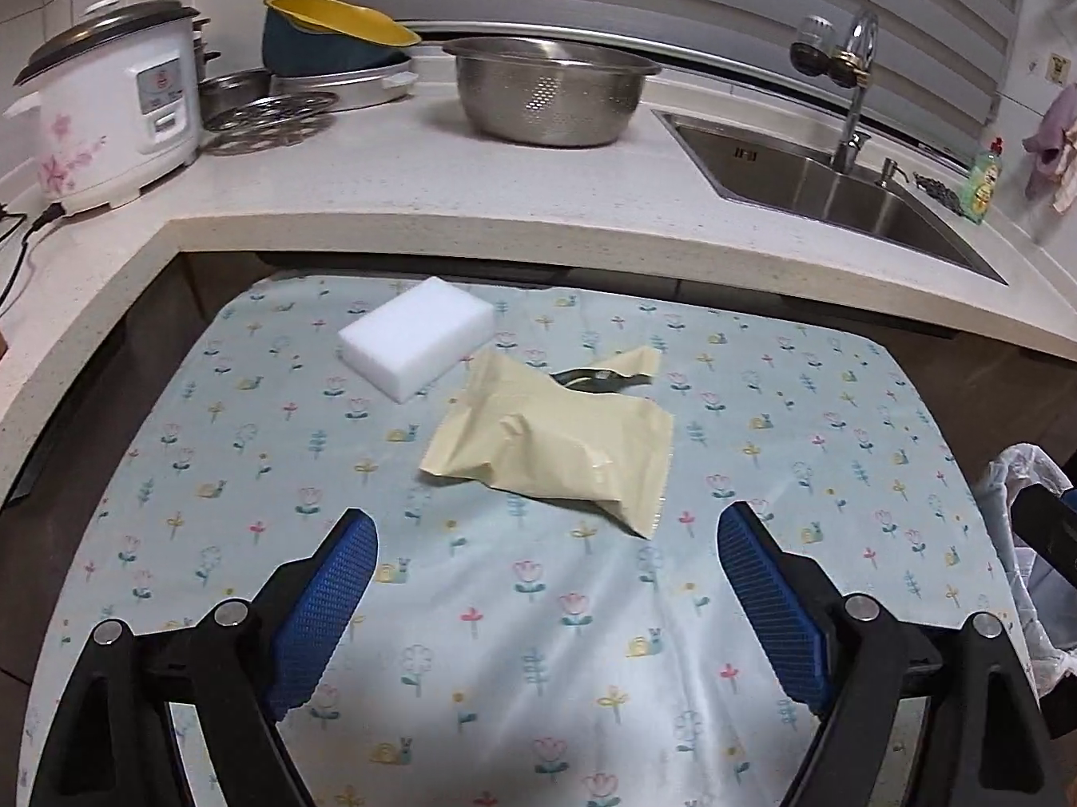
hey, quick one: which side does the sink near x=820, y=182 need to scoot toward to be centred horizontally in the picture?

Left.

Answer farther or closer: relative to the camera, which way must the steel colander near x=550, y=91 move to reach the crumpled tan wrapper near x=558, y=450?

Closer.

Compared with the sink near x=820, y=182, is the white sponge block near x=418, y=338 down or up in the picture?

Down.

